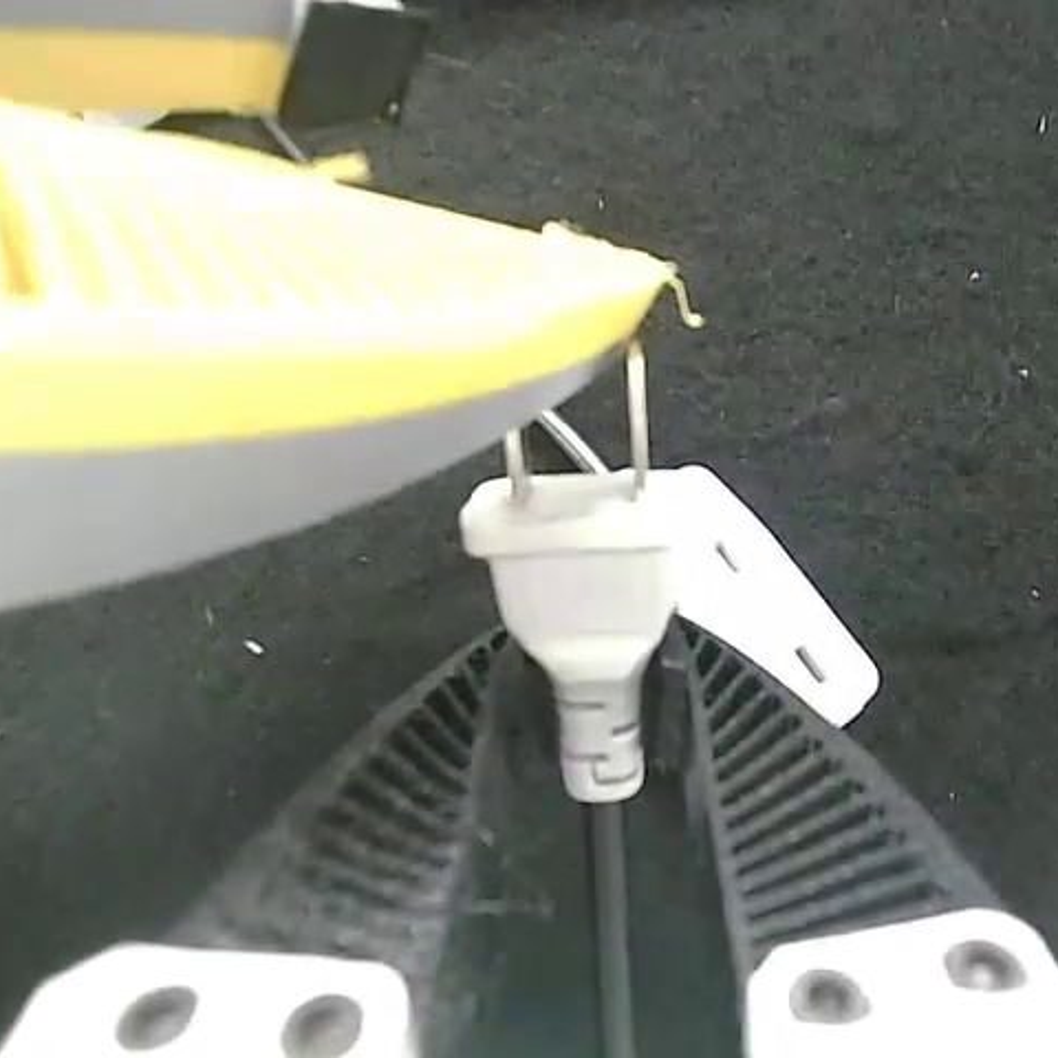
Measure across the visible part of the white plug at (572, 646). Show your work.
Physical span: about 4.0 cm
Endpoints: (565, 474), (579, 798)
Span in the image = sqrt((579 - 565)^2 + (798 - 474)^2) = 324 px
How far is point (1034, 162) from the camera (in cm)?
21.8
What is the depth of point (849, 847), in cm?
8.9
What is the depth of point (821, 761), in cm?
10.0
